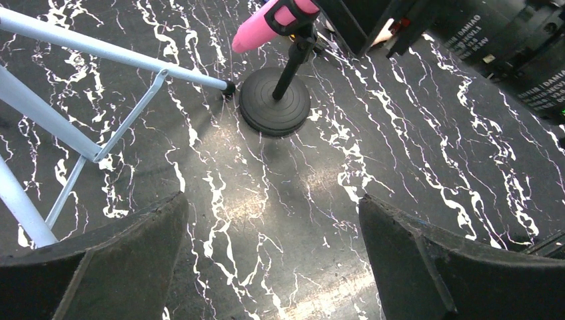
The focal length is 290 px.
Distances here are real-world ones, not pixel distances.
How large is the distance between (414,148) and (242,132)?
0.282 meters

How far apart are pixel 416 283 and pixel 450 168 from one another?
45.2 cm

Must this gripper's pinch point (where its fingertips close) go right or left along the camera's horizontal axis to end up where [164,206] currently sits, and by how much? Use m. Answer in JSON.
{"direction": "left", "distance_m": 0.045}

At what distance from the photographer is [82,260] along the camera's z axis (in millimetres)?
69

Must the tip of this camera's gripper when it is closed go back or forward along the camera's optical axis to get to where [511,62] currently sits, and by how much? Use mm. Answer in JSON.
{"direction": "forward", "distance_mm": 23}

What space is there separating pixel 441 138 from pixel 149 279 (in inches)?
19.97

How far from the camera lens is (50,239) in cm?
23.3

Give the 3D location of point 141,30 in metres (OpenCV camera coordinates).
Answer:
(-0.223, -0.218, 0.469)

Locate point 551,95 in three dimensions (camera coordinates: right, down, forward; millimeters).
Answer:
(165, -41, 171)

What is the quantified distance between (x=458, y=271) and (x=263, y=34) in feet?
0.888

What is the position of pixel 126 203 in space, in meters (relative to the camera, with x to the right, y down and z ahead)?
(-0.201, 0.053, 0.381)

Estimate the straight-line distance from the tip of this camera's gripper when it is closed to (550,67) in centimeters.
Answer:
17.5

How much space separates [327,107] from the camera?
0.473 metres

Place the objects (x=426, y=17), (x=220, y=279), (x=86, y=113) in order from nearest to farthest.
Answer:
(x=426, y=17) → (x=220, y=279) → (x=86, y=113)

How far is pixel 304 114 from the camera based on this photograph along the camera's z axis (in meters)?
0.446

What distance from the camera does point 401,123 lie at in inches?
19.01

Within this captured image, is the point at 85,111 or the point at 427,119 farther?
the point at 427,119

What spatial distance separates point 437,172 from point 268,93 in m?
0.300

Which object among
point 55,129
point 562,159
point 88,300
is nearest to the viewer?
point 88,300

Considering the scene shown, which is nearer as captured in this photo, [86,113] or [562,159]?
[86,113]

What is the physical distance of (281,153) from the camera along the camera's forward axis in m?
0.435

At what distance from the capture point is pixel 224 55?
47.6 cm

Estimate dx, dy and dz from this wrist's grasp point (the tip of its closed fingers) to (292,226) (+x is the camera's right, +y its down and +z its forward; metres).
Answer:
(0.024, 0.071, 0.253)

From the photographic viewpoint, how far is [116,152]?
0.400 meters

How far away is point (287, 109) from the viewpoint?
0.440 m

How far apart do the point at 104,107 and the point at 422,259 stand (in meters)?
0.459

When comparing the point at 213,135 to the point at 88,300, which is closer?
the point at 88,300
